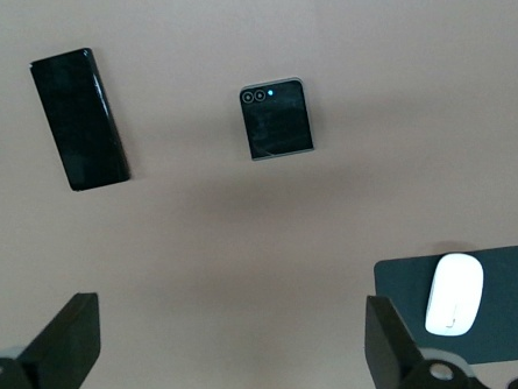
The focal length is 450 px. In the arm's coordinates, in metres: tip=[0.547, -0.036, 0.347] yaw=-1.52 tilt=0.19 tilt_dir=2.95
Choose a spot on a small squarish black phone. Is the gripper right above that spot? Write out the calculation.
Small squarish black phone: at (275, 120)
Going straight down, the gripper lands at: (266, 107)
Gap right in the picture ≈ 0.009 m
Gap up in the picture ≈ -0.015 m
Picture right, in the arm's axes = (cos(yaw), sin(yaw)) = (cos(-1.52), sin(-1.52)) = (0.051, -0.999)
Picture up, in the arm's axes = (-sin(yaw), cos(yaw)) = (0.999, 0.051)
Move = gap right × picture right + gap up × picture up = 0.009 × (0.051, -0.999) + (-0.015) × (0.999, 0.051) = (-0.015, -0.010) m
Goal = tip + move = (0.547, -0.036) + (-0.015, -0.010) = (0.532, -0.046) m
Distance to move = √((-0.015)² + (-0.010)²) = 0.018 m
Lined up (within 0.02 m)? 0.018 < 0.02, so yes
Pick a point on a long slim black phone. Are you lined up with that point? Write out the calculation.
Long slim black phone: at (79, 118)
Going straight down, the gripper lands at: (266, 107)
Gap right in the picture ≈ -0.212 m
Gap up in the picture ≈ -0.009 m
Picture right, in the arm's axes = (cos(yaw), sin(yaw)) = (cos(-1.52), sin(-1.52)) = (0.051, -0.999)
Picture up, in the arm's axes = (-sin(yaw), cos(yaw)) = (0.999, 0.051)
Move = gap right × picture right + gap up × picture up = -0.212 × (0.051, -0.999) + (-0.009) × (0.999, 0.051) = (-0.020, 0.211) m
Goal = tip + move = (0.547, -0.036) + (-0.020, 0.211) = (0.527, 0.175) m
Distance to move = √((-0.020)² + 0.211²) = 0.212 m
Lined up (within 0.02 m)? 0.212 ≥ 0.02, so no
